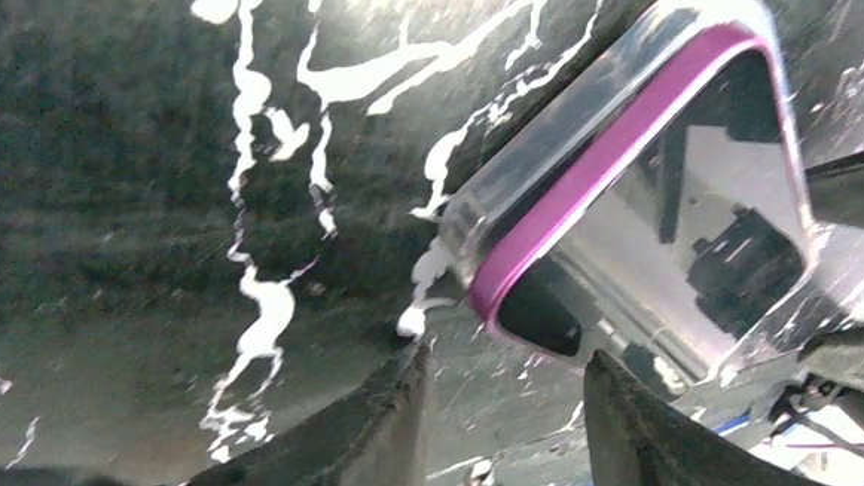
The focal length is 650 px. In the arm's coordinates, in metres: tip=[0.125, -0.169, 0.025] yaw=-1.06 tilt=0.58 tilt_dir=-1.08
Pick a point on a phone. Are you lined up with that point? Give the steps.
Phone: pixel (641, 201)
Where the gripper would land: (478, 320)
Offset right in the image: about 0.027 m
Offset up in the image: about 0.042 m
Image right, in the arm's axes = (cos(yaw), sin(yaw)) = (cos(-1.06), sin(-1.06)) = (0.489, -0.872)
Image up, in the arm's axes = (-sin(yaw), cos(yaw)) = (0.872, 0.489)
Move = offset right * image right + offset up * image up = 0.027 * (0.489, -0.872) + 0.042 * (0.872, 0.489) = (0.050, -0.003) m
New position = tip + move = (0.125, -0.169) + (0.050, -0.003) = (0.175, -0.172) m
Distance to move = sqrt(0.050^2 + (-0.003)^2) = 0.050 m
Lined up (within 0.02 m)? 0.050 >= 0.02, so no
